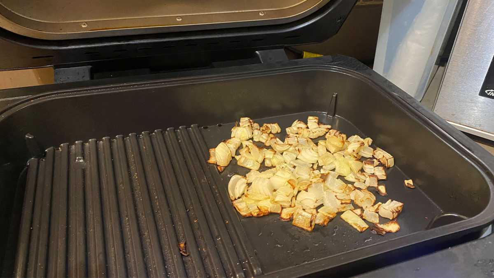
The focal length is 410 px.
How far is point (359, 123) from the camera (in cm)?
44.9
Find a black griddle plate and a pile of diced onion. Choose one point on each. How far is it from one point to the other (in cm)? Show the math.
Black griddle plate: pixel (172, 209), depth ≈ 35.6 cm
Pile of diced onion: pixel (308, 175), depth ≈ 39.7 cm
Difference across the image ≈ 12.6 cm
Depth difference = 39.7 - 35.6 = 4.1 cm
Straight-line distance = sqrt(difference across the image^2 + depth difference^2) = sqrt(12.6^2 + 4.1^2) = 13.3 cm
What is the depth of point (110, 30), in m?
0.391
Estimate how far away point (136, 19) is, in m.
0.405
